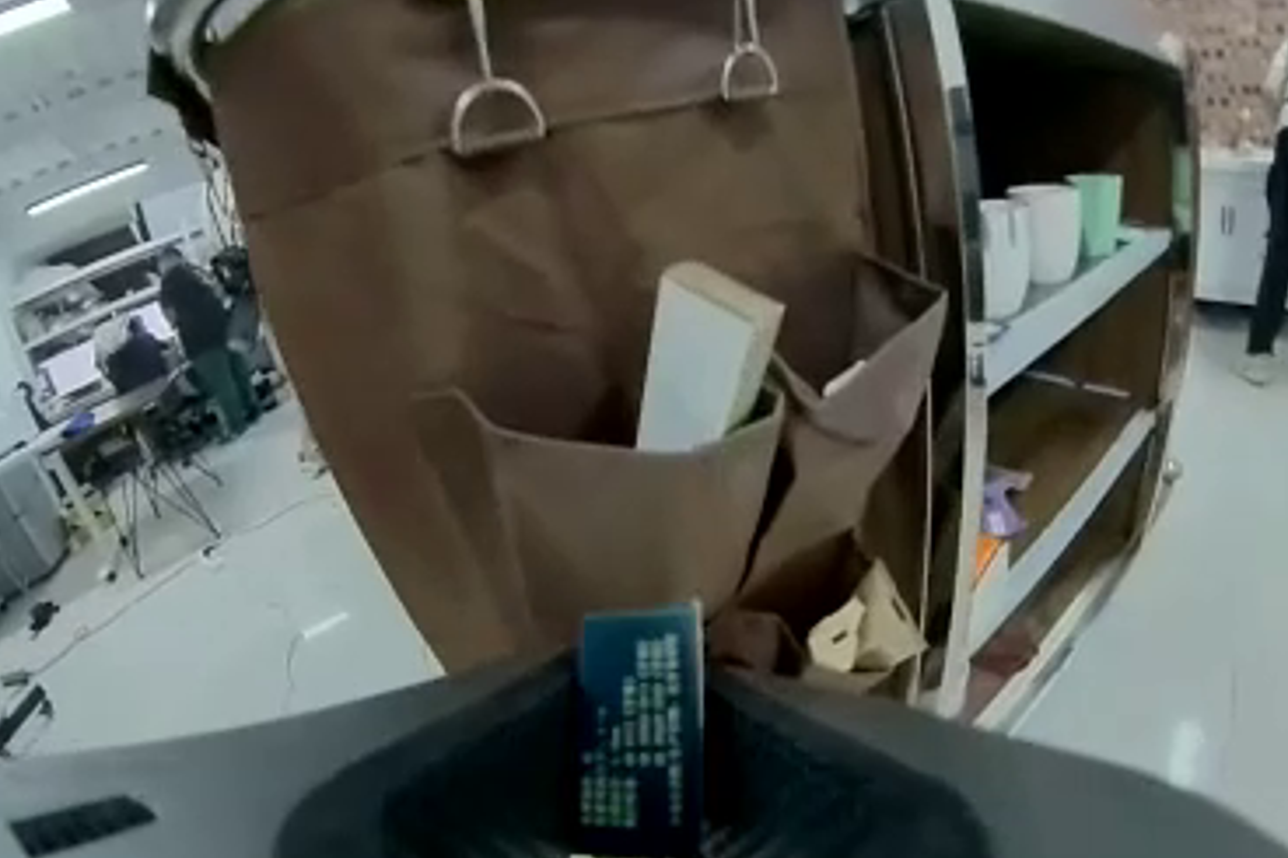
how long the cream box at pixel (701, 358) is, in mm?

~49 mm.

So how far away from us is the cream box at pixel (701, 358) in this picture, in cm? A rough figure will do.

~14 cm.

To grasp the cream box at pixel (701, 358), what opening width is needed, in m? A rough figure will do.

~0.03 m.

